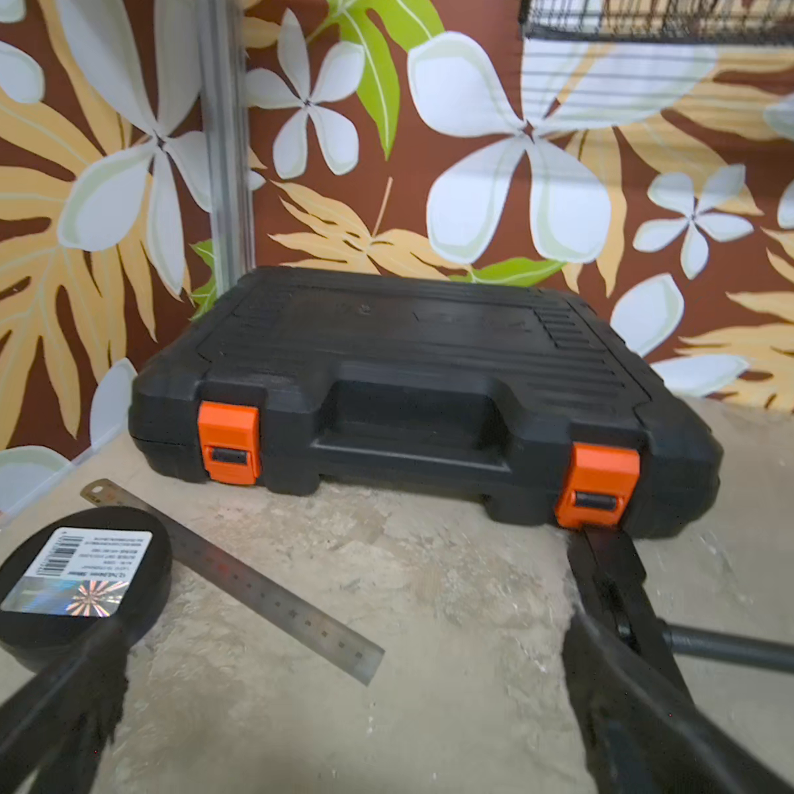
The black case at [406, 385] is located 20.7 centimetres from the end effector's fingertips.
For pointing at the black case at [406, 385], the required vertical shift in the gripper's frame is down.
